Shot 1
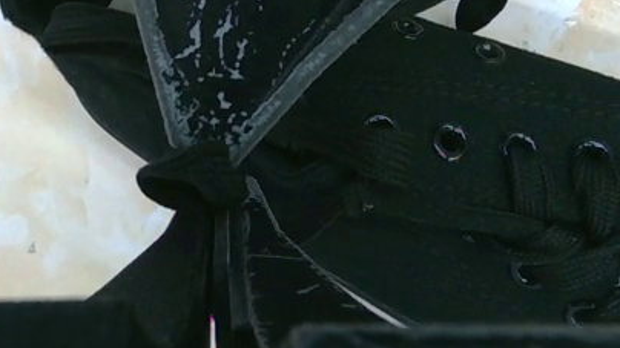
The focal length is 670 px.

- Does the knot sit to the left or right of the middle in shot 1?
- left
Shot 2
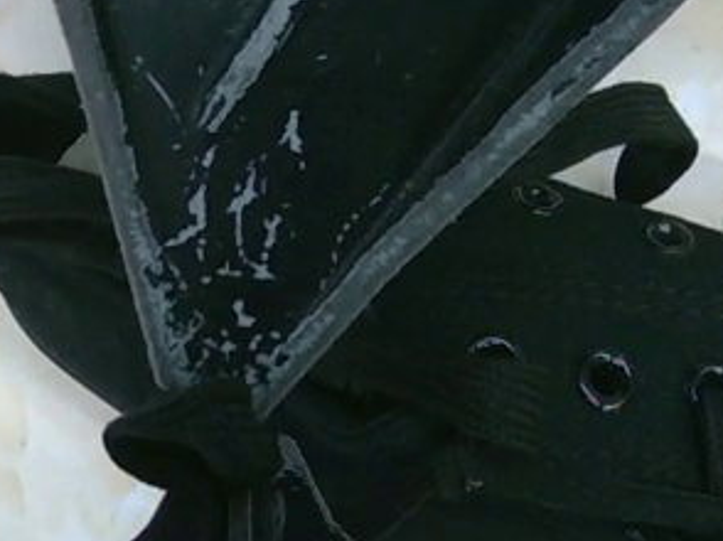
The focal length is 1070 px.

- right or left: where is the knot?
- left
